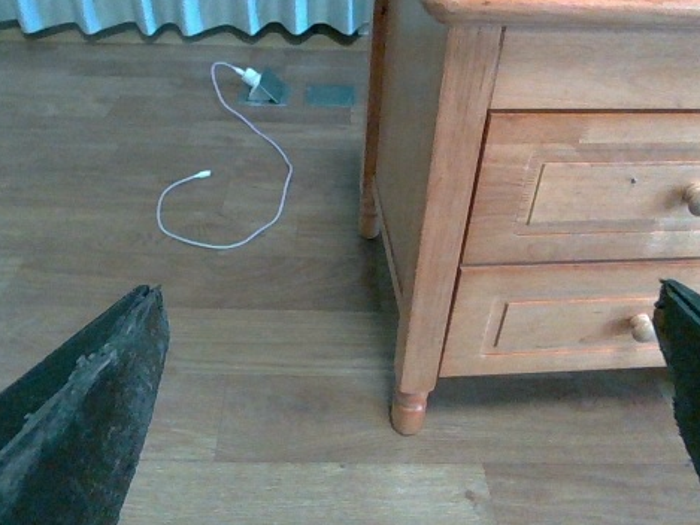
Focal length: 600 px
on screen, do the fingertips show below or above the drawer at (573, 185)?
below

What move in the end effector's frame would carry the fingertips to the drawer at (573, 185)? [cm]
18 centimeters to the right, 16 centimeters down, 33 centimeters forward

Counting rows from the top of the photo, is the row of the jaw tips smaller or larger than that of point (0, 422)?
smaller

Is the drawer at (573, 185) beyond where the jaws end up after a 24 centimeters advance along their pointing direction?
yes

